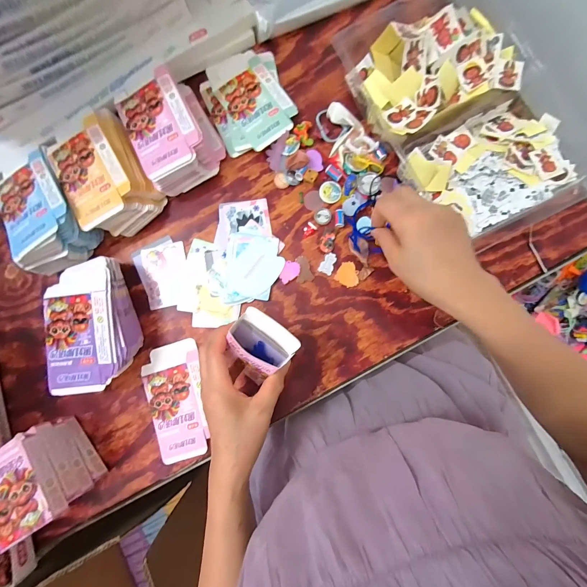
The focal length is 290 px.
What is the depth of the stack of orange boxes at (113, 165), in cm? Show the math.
Endpoints: (66, 123), (135, 234)
Actual size ≈ 18.1 cm
Size in the image = √((135 - 66)² + (234 - 123)²) = 131 px
Depth = focal length · actual size / size in the image = 290 · 18.1 / 131 = 40.1 cm
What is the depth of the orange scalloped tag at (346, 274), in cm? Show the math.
Endpoints: (347, 261), (347, 288)
Actual size ≈ 3.5 cm
Size in the image = 288 - 261 = 27 px
Depth = focal length · actual size / size in the image = 290 · 3.5 / 27 = 37.6 cm
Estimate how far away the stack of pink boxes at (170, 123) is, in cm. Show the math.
Endpoints: (135, 75), (198, 185)
Actual size ≈ 17.6 cm
Size in the image = √((198 - 135)² + (185 - 75)²) = 127 px
Depth = focal length · actual size / size in the image = 290 · 17.6 / 127 = 40.2 cm
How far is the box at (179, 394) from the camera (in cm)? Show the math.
Endpoints: (165, 345), (194, 457)
Actual size ≈ 15.7 cm
Size in the image = √((194 - 165)² + (457 - 345)²) = 116 px
Depth = focal length · actual size / size in the image = 290 · 15.7 / 116 = 39.2 cm
